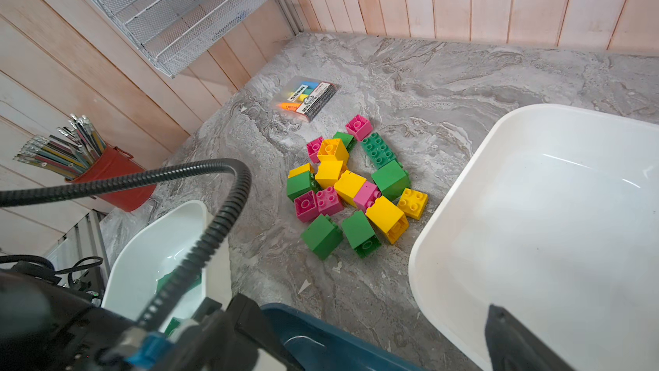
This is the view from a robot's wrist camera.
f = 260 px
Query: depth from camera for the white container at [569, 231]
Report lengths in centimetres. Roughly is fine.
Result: 26 cm
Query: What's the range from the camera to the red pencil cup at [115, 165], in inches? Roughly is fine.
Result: 21 in
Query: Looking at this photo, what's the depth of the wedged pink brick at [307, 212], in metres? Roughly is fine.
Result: 0.37 m
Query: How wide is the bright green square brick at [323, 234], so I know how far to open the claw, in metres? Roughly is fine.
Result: 0.04 m
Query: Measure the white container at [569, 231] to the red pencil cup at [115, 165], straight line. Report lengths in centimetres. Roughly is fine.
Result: 76 cm
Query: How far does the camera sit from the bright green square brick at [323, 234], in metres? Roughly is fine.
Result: 0.33 m
